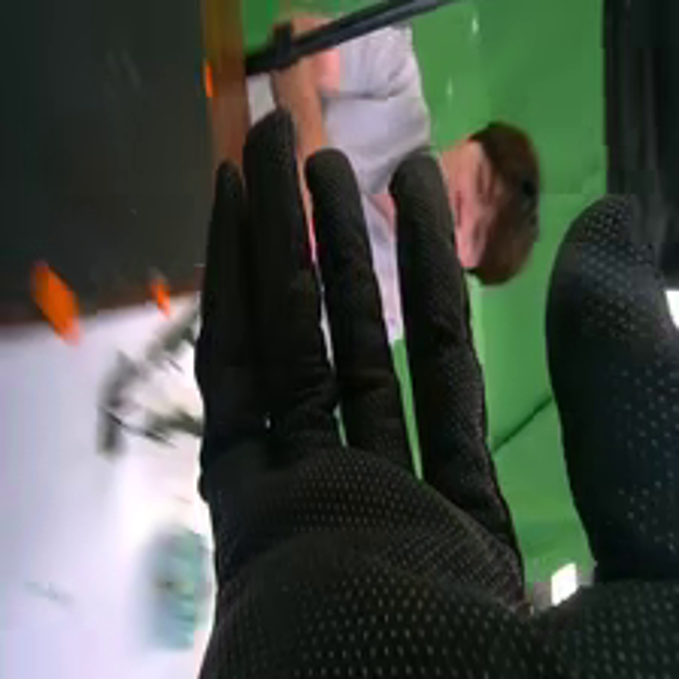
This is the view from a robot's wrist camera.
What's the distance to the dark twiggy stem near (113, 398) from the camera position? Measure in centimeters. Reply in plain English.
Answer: Roughly 20.9 centimetres from the viewpoint.
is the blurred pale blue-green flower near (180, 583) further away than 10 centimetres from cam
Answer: Yes.
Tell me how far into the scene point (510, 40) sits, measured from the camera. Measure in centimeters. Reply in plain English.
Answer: Estimated at 117.7 centimetres.
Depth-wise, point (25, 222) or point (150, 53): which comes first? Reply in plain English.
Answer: Point (25, 222) sits closer.
